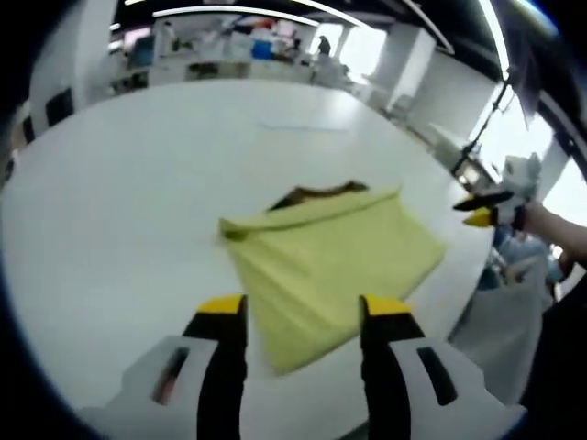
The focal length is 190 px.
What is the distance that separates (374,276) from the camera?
246 millimetres

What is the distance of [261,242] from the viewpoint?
0.230 m

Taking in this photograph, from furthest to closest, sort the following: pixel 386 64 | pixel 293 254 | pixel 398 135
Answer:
pixel 386 64 > pixel 398 135 > pixel 293 254

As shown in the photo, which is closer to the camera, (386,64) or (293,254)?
(293,254)

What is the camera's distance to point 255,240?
0.752 ft

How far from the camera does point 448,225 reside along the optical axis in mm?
389

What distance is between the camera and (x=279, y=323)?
17.5 cm

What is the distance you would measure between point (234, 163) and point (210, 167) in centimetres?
4.4

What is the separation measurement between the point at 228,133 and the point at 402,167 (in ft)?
1.578

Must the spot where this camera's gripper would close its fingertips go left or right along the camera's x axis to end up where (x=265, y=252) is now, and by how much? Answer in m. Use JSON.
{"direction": "left", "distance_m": 0.039}

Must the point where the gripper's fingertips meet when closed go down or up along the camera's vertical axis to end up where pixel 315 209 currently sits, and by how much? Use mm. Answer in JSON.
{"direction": "up", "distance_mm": 59}

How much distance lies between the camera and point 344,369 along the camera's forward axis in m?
0.157

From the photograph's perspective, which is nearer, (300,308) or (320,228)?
(300,308)

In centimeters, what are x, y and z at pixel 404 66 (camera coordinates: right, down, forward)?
(217.9, -315.8, 279.4)

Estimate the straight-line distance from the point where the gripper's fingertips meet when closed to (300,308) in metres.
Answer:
0.082

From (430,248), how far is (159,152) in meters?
0.562

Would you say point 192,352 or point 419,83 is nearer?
point 192,352

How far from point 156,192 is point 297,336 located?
0.280 meters

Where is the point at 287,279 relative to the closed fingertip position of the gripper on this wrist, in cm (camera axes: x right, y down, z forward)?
(-1.3, 2.1, 8.7)

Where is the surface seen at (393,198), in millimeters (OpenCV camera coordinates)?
(195, -36, 377)

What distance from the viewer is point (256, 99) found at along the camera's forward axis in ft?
1.922

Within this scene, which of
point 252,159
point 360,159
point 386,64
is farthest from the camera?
point 386,64

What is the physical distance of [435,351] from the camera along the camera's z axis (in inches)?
1.98

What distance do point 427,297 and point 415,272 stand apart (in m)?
0.048

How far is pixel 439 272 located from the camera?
28.2 cm

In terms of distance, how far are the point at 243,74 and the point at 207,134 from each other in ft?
7.567

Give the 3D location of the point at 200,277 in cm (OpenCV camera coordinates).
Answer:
(-11.1, 6.8, 18.7)
